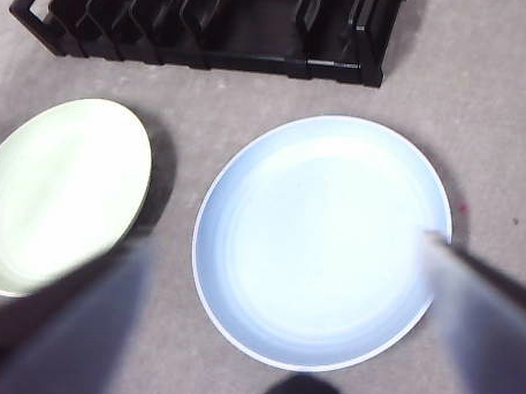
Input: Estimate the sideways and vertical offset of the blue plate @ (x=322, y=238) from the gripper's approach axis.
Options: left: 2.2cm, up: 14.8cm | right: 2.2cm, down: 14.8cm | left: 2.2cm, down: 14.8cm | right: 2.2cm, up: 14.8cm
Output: right: 2.2cm, down: 14.8cm
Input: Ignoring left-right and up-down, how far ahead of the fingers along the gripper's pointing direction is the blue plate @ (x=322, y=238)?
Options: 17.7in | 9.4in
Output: 9.4in
